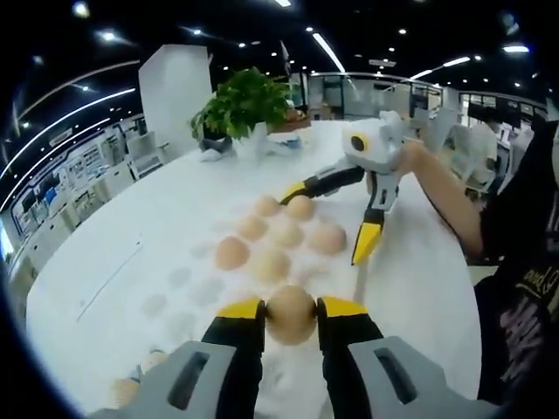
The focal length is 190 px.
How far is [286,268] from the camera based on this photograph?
0.187m

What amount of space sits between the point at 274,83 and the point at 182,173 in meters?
0.498

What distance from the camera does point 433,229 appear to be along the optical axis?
0.818 feet

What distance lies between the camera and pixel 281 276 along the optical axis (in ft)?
0.596

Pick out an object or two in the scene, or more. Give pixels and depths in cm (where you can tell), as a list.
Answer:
- eggs [327, 238]: 20.2 cm
- potted plant [244, 100]: 50.7 cm
- egg tray [188, 279]: 18.6 cm
- white table [113, 227]

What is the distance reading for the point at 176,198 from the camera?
456mm

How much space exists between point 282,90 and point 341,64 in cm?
548.9

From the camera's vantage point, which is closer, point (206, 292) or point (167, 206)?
point (206, 292)

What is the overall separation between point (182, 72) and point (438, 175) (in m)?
3.777

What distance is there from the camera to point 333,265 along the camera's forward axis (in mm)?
189

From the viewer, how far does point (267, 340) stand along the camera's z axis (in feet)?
0.416

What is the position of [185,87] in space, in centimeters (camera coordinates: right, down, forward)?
(-181.1, -223.5, 238.2)

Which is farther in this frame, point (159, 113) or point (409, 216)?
point (159, 113)

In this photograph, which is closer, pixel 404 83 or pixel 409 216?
pixel 409 216

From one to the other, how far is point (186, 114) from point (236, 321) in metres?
3.556

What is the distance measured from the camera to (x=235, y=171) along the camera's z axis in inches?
22.35

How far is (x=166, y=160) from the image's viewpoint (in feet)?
7.890

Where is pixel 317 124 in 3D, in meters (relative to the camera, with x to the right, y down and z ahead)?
(0.245, -0.703, 1.345)
